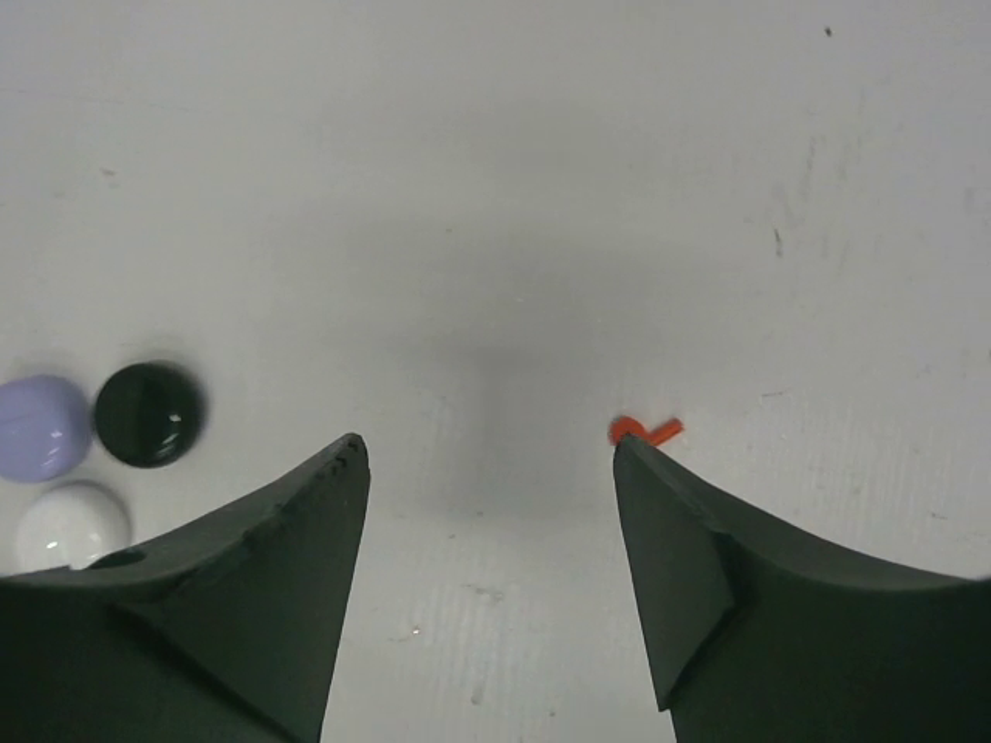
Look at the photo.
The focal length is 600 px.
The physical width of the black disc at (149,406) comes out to 48 mm.
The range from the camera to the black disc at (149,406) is 270 mm.
